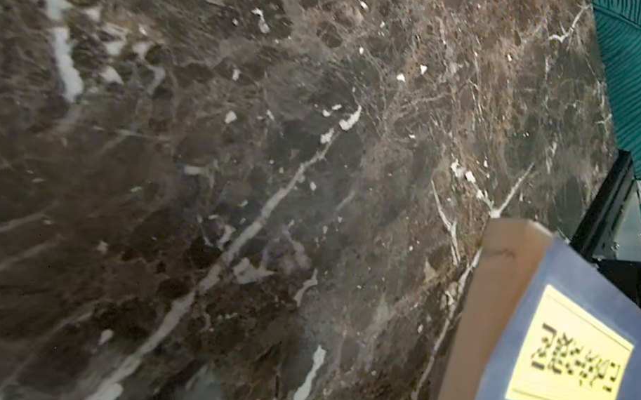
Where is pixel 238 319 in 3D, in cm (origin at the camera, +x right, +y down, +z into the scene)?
(-3.4, 5.0, 25.2)

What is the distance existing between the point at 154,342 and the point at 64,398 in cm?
3.1

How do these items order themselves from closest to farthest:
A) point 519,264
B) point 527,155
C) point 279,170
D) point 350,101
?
point 519,264 → point 279,170 → point 350,101 → point 527,155

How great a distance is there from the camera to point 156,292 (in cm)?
22.8

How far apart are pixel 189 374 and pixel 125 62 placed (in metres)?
0.14

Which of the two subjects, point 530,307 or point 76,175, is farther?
point 76,175

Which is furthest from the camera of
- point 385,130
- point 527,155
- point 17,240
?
point 527,155

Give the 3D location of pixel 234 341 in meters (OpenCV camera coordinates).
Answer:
(-0.036, 0.059, 0.251)

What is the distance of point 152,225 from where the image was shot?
22.4cm

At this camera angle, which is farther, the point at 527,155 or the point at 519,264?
the point at 527,155

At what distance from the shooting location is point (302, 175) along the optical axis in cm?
27.2

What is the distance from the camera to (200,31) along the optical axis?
0.23 meters

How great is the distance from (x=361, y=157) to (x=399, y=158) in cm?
3.7

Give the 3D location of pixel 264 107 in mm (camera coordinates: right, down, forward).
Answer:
(-27, -46, 254)

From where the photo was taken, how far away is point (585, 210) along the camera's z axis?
0.57 m

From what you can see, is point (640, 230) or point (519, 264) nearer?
point (519, 264)

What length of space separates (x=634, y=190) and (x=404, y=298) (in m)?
0.63

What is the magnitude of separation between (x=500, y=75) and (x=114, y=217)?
1.108 ft

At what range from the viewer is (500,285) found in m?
0.12

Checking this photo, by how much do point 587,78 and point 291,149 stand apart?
526mm

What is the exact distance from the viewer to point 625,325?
0.17 metres

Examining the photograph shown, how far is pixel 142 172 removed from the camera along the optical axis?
0.22 m

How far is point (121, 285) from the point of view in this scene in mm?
219
